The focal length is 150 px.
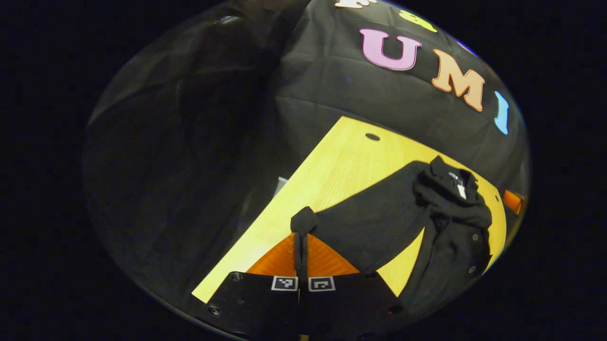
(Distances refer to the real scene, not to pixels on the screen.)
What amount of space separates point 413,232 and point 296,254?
0.205 m

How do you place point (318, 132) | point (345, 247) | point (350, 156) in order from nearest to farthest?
point (345, 247), point (350, 156), point (318, 132)

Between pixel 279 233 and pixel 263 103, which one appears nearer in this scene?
pixel 279 233

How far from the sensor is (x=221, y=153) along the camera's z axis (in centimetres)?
46.8

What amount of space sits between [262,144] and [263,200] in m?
0.337

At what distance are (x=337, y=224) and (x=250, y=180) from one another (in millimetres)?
560

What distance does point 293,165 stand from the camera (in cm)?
103.0

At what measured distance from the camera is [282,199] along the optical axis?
231 mm

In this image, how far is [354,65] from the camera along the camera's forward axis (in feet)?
1.673

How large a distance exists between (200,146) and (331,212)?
405 mm

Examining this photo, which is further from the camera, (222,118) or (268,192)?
(268,192)

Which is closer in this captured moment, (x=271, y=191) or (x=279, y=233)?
(x=279, y=233)

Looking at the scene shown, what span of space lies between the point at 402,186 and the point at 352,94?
592mm

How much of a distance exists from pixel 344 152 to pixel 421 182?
0.691ft

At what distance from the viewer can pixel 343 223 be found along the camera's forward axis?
20.2 centimetres

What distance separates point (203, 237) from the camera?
1.310ft

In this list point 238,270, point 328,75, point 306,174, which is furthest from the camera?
point 328,75

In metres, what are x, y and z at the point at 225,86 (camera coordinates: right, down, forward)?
(-0.240, -0.302, 0.346)

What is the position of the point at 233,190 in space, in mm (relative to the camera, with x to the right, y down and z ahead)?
(-287, 84, 560)

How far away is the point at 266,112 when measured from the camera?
2.379 ft

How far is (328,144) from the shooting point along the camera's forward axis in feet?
1.257

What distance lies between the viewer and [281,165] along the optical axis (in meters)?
1.025

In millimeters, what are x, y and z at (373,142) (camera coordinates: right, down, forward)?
(221, -107, 424)
